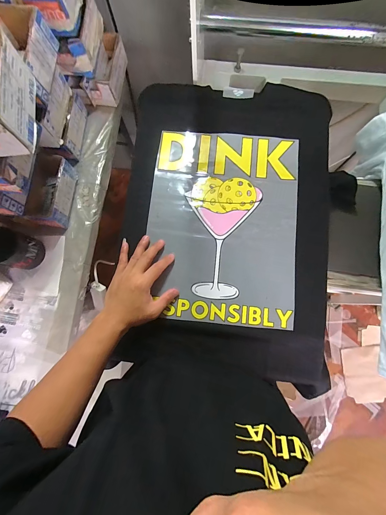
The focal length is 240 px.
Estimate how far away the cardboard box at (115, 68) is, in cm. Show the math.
Endpoints: (120, 37), (89, 102)
Physical span ≈ 19.3 cm
Span in the image = √((120 - 89)² + (102 - 37)²) = 72 px
Depth = focal length × physical span / span in the image = 240 × 19.3 / 72 = 64.3 cm
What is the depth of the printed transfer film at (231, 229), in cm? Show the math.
Endpoints: (221, 134), (221, 324)
Physical span ≈ 37.5 cm
Span in the image = 324 - 134 = 190 px
Depth = focal length × physical span / span in the image = 240 × 37.5 / 190 = 47.4 cm
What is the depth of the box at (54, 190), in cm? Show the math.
Endpoints: (60, 155), (44, 226)
Physical span ≈ 17.7 cm
Span in the image = √((60 - 44)² + (226 - 155)²) = 73 px
Depth = focal length × physical span / span in the image = 240 × 17.7 / 73 = 58.2 cm
